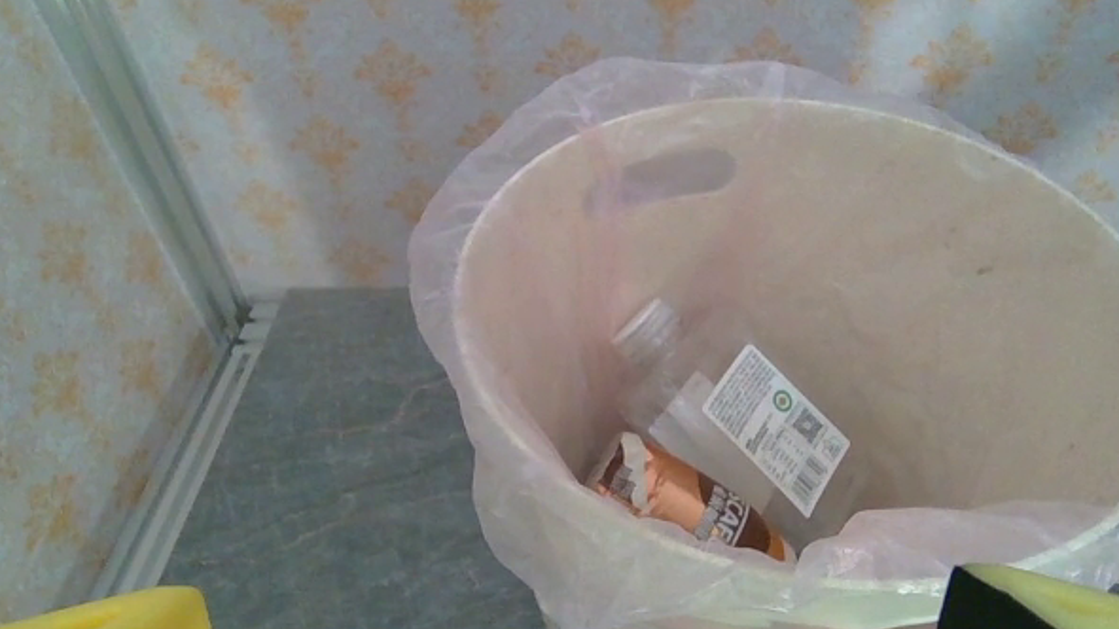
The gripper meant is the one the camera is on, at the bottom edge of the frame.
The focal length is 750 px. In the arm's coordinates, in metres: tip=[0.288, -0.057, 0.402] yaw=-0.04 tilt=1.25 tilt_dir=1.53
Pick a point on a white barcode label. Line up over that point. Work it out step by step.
White barcode label: at (754, 402)
Spot straight below the gripper: below the image
Offset right in the image: about 0.100 m
Offset up in the image: about 0.230 m
Image right, in the arm's axes = (cos(yaw), sin(yaw)) = (cos(-0.04), sin(-0.04)) = (0.999, -0.040)
Image up, in the arm's axes = (-sin(yaw), cos(yaw)) = (0.040, 0.999)
Move = offset right * image right + offset up * image up = 0.100 * (0.999, -0.040) + 0.230 * (0.040, 0.999) = (0.109, 0.226) m
New position = tip + move = (0.288, -0.057) + (0.109, 0.226) = (0.397, 0.169) m
Distance to move = sqrt(0.109^2 + 0.226^2) = 0.251 m
Lined up to begin with (within 0.02 m)? 0.251 >= 0.02, so no
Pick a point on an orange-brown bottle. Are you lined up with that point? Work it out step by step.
Orange-brown bottle: at (637, 470)
Spot straight below the gripper: below the image
Offset right in the image: about 0.030 m
Offset up in the image: about 0.176 m
Image right, in the arm's axes = (cos(yaw), sin(yaw)) = (cos(-0.04), sin(-0.04)) = (0.999, -0.040)
Image up, in the arm's axes = (-sin(yaw), cos(yaw)) = (0.040, 0.999)
Move = offset right * image right + offset up * image up = 0.030 * (0.999, -0.040) + 0.176 * (0.040, 0.999) = (0.037, 0.175) m
New position = tip + move = (0.288, -0.057) + (0.037, 0.175) = (0.325, 0.118) m
Distance to move = sqrt(0.037^2 + 0.175^2) = 0.179 m
Lined up (within 0.02 m)? 0.179 >= 0.02, so no
